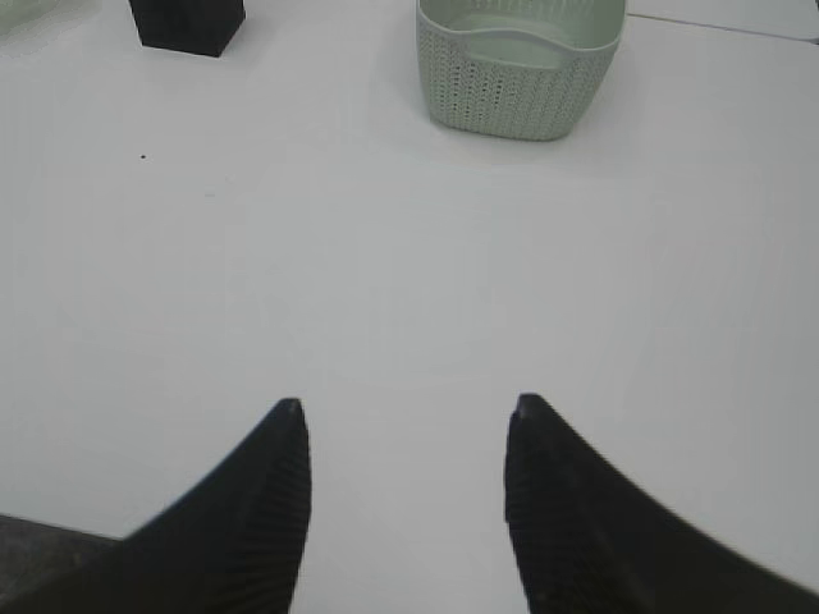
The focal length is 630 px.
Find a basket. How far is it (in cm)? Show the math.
Pixel: (513, 69)
Edges: (420, 70), (607, 70)
Apparent span = 607 − 420 = 187 px
Real span ≈ 13.7 cm
Distance from the camera = focal length × real span ÷ apparent span = 630 × 13.7 ÷ 187 = 46.2 cm
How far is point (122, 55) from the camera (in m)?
0.541
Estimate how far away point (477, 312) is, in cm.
40.7
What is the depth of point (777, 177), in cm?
49.8
